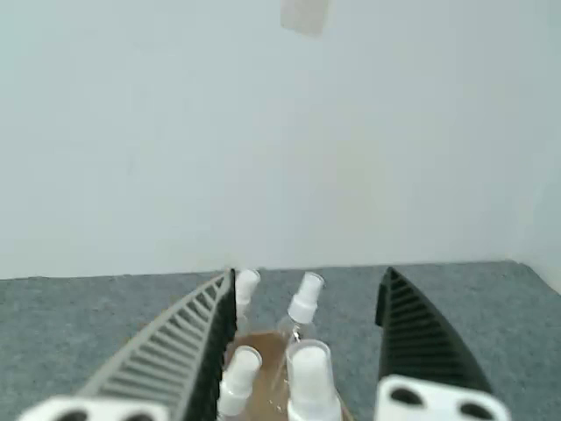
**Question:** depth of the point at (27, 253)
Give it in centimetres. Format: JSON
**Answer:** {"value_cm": 52.2}

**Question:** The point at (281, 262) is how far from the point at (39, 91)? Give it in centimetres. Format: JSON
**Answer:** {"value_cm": 40.7}

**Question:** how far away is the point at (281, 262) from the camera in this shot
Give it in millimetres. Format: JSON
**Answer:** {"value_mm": 652}

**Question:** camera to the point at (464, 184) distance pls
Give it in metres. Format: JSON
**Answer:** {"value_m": 0.679}

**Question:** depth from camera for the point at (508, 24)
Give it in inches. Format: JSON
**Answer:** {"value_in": 21.4}

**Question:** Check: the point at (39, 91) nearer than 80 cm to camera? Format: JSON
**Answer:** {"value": true}

